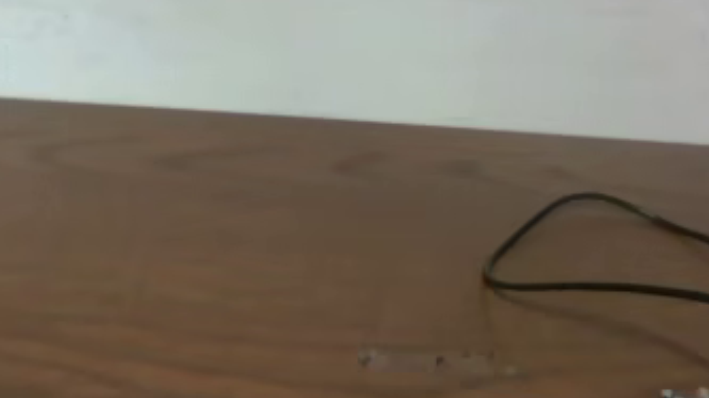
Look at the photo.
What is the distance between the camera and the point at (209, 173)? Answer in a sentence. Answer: The estimated depth of the point at (209, 173) from the camera is 52.2 cm.
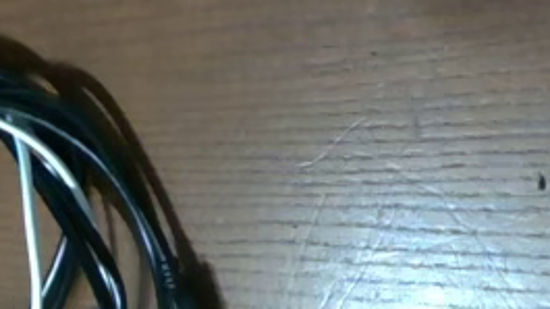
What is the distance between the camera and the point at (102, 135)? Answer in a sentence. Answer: The estimated depth of the point at (102, 135) from the camera is 21.5 cm.
